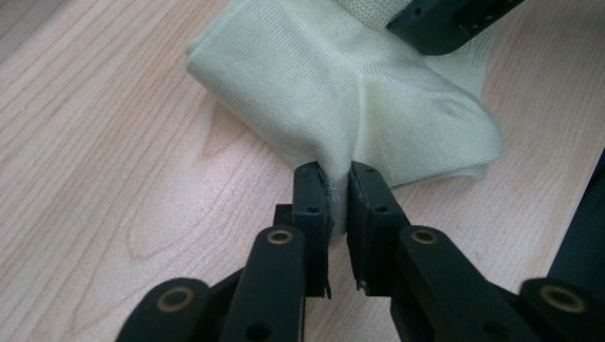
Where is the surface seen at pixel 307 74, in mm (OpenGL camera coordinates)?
(1, 27, -86)

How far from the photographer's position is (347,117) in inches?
3.58

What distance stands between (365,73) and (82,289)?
11.6 cm

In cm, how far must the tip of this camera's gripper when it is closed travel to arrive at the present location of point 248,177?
3.0

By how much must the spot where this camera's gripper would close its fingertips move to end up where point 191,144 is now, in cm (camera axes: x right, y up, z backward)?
(-5.1, 1.7, -0.1)

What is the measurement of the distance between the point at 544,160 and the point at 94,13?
19.0cm

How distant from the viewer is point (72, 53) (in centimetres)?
11.9

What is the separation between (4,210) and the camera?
105 millimetres

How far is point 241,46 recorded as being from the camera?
82 millimetres

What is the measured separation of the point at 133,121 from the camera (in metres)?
0.115

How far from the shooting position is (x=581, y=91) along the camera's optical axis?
13.1 centimetres

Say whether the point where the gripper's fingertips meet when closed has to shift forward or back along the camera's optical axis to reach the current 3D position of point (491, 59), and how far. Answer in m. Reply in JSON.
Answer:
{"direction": "forward", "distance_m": 0.018}

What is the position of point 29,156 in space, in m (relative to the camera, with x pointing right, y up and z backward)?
(-0.098, 0.005, -0.110)

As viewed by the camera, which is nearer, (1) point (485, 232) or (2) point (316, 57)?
(2) point (316, 57)

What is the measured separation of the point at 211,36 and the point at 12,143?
0.090 m

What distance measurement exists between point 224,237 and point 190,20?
8.8cm

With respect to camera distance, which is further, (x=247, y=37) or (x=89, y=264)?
(x=89, y=264)

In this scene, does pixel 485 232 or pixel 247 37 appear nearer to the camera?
pixel 247 37

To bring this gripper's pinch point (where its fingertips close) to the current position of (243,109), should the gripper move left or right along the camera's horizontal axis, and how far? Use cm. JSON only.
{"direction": "left", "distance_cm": 2.6}

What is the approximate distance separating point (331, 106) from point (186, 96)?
0.204 ft

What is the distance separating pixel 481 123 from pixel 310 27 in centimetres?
5.6

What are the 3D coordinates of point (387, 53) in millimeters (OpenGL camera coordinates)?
(27, 38, -100)

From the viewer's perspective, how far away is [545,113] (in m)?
0.127

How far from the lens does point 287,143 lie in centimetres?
9.1

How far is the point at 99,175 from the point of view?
0.110 metres
